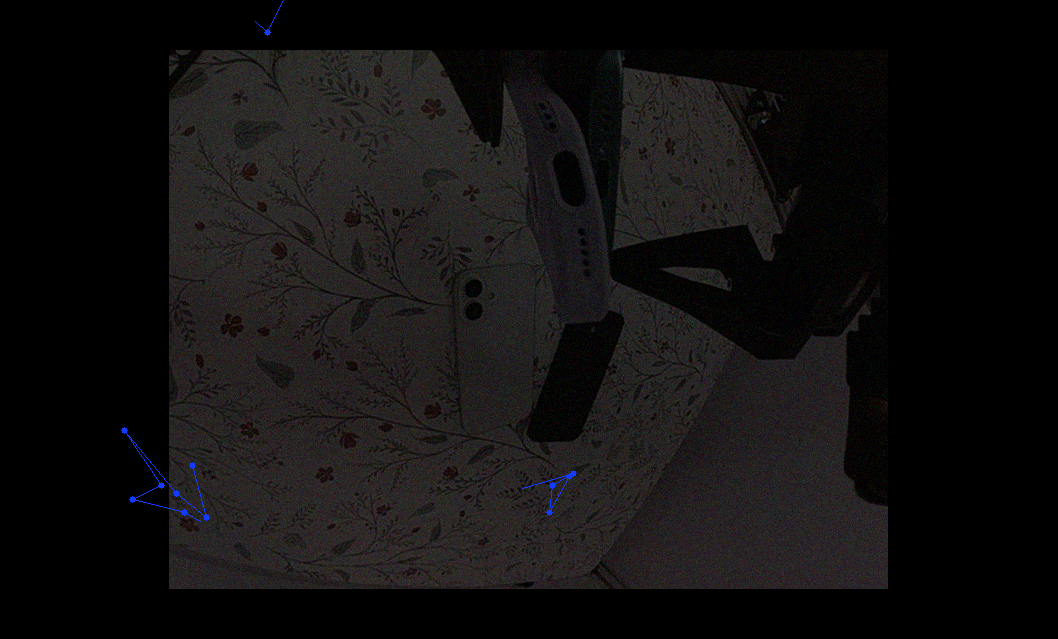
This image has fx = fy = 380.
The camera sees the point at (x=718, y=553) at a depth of 498 millimetres.
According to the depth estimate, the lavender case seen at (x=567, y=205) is 77 millimetres from the camera.
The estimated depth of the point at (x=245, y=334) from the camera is 208 millimetres.
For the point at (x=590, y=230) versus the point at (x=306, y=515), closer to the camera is the point at (x=590, y=230).
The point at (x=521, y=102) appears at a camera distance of 68 millimetres.
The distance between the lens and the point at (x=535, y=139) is 71 millimetres.
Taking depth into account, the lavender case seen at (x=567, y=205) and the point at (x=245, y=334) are 238 millimetres apart.
